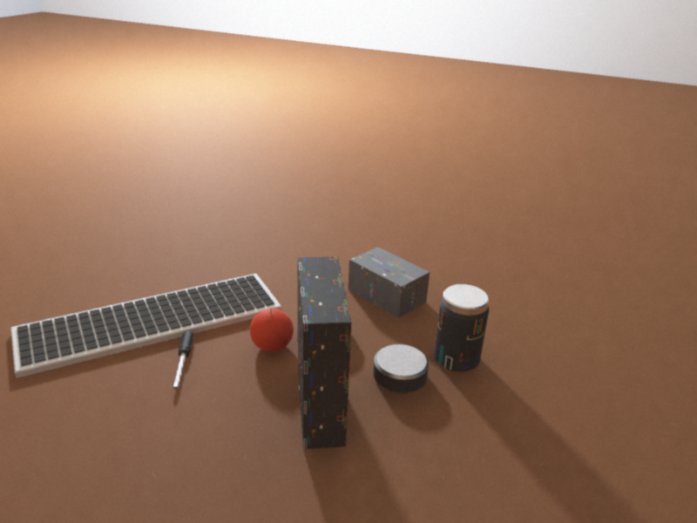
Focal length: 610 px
### How far from the camera would you say pixel (557, 179) is?
(A) 986 mm
(B) 1757 mm
(C) 3133 mm
B

### Which sits closer to the camera, pixel (479, 339) or pixel (407, 302), in this frame?
(A) pixel (407, 302)
(B) pixel (479, 339)
B

### farther from camera: pixel (334, 371) or the screwdriver at (183, 355)?
(A) the screwdriver at (183, 355)
(B) pixel (334, 371)
A

### How far into the scene is the box at (389, 281), counting from the camera?
(A) 744 mm
(B) 503 mm
(C) 1102 mm
(D) 1631 mm
C

### Based on this photo, what's the distance between the keyboard at (136, 323) and pixel (479, 339)?
(A) 353 mm
(B) 218 mm
(C) 571 mm
(D) 924 mm
C

### Work out how far the screwdriver at (183, 355) is from pixel (407, 302).
(A) 708 mm
(B) 227 mm
(C) 129 mm
(D) 401 mm
D

